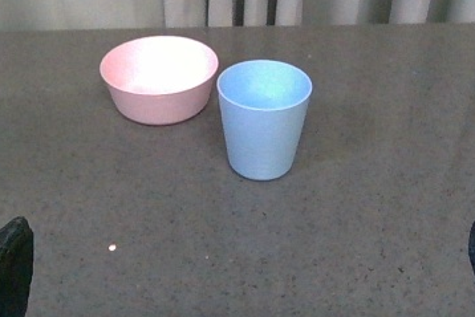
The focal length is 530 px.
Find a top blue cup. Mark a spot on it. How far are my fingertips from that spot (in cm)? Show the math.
Where the fingertips would meet: at (247, 229), depth ≈ 10.0 cm
Top blue cup: at (263, 94), depth ≈ 46.9 cm
Ahead = object depth - fingertip depth = 46.9 - 10.0 = 36.9 cm
Right of the fingertips ≈ 4.3 cm
Down from the fingertips ≈ -3.7 cm
Total distance = √(ahead² + right² + down²) = √(36.9² + 4.3² + (-3.7)²) = 37.3 cm
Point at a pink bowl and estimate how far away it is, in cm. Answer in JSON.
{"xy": [159, 77], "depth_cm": 59.5}
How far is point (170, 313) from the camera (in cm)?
34.8
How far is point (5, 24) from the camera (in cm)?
74.0
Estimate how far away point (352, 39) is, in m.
0.692
